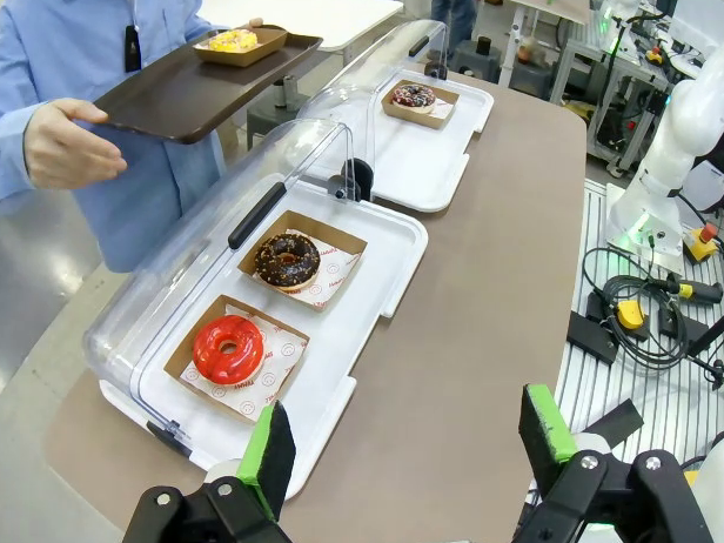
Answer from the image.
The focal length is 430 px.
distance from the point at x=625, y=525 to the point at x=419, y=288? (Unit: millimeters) 531 millimeters
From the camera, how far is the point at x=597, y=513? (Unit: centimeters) 8.4 centimeters
